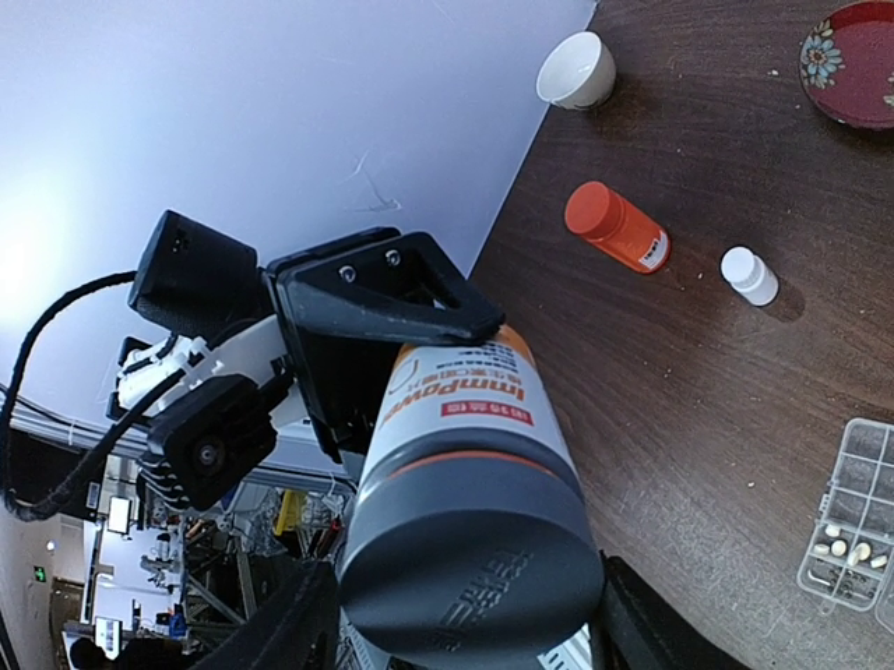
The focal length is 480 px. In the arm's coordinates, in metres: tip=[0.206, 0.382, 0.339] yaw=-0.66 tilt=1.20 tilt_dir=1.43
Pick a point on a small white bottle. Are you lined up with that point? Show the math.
Small white bottle: pixel (743, 268)
Spot straight below the gripper: (461, 584)
Gap right in the picture: about 0.021 m
Gap up in the picture: about 0.197 m
Picture right, in the arm's axes = (cos(yaw), sin(yaw)) = (cos(-0.66), sin(-0.66)) = (0.790, -0.613)
Picture up, in the arm's axes = (-sin(yaw), cos(yaw)) = (0.613, 0.790)
Move = gap right * picture right + gap up * picture up = 0.021 * (0.790, -0.613) + 0.197 * (0.613, 0.790) = (0.137, 0.143) m
Goal = tip + move = (0.206, 0.382) + (0.137, 0.143) = (0.343, 0.525) m
Length of the move = sqrt(0.137^2 + 0.143^2) = 0.198 m
Lined up (within 0.02 m)? 0.198 >= 0.02, so no
